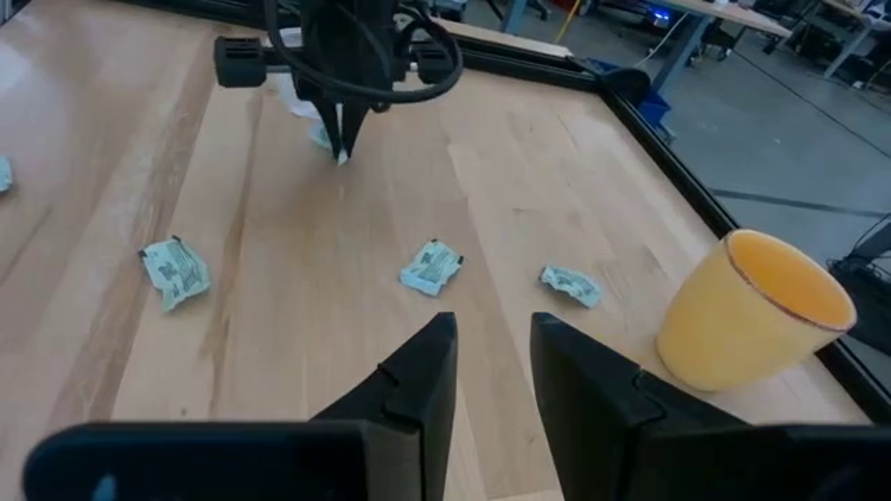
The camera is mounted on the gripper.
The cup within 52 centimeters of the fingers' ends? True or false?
true
